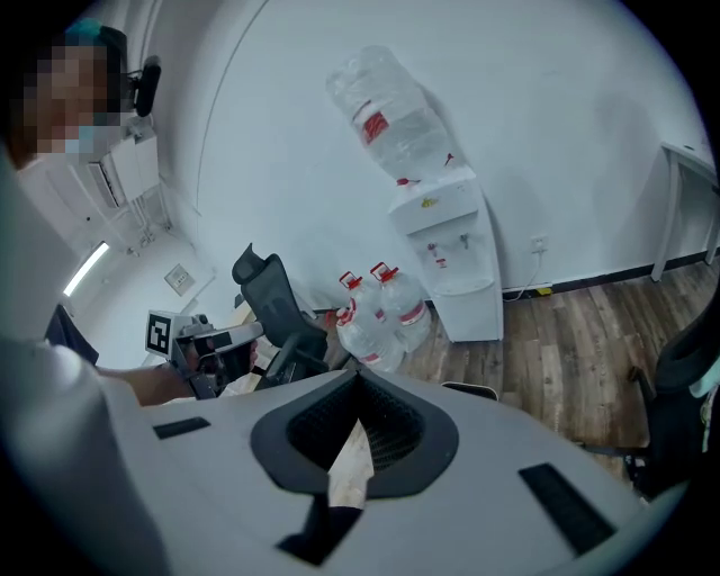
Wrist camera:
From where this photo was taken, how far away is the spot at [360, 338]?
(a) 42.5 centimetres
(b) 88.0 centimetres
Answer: (b) 88.0 centimetres
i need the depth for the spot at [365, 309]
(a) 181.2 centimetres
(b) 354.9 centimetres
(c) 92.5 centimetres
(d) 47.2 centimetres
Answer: (c) 92.5 centimetres
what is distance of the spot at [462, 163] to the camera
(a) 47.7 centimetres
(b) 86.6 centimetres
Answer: (a) 47.7 centimetres
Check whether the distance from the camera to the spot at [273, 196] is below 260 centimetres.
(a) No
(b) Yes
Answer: (b) Yes
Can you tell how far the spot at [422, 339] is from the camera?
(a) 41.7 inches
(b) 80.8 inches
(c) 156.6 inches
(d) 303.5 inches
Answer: (a) 41.7 inches
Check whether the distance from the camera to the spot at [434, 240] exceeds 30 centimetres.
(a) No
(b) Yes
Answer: (b) Yes
